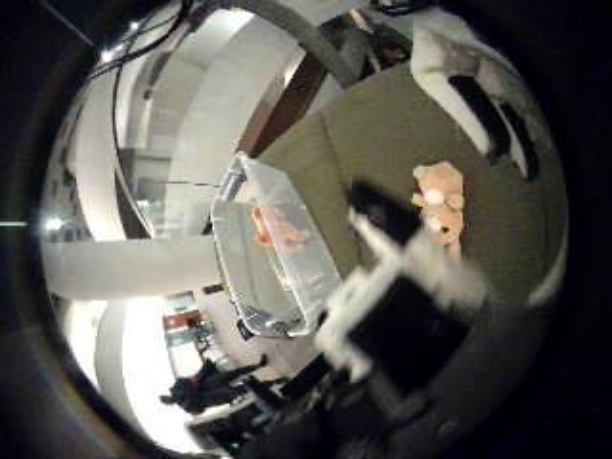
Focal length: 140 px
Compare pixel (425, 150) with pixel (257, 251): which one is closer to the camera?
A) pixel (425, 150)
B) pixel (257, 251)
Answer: A
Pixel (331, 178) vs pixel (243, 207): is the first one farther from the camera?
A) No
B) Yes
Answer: A
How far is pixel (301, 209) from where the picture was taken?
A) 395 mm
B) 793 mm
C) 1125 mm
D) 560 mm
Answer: A
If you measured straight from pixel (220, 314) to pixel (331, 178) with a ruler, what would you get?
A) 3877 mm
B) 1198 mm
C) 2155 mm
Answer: A
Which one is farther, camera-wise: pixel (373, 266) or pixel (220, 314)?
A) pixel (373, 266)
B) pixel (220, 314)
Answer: B
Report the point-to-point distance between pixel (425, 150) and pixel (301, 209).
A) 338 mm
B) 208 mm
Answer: A
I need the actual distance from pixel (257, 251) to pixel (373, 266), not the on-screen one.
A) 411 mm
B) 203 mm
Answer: A
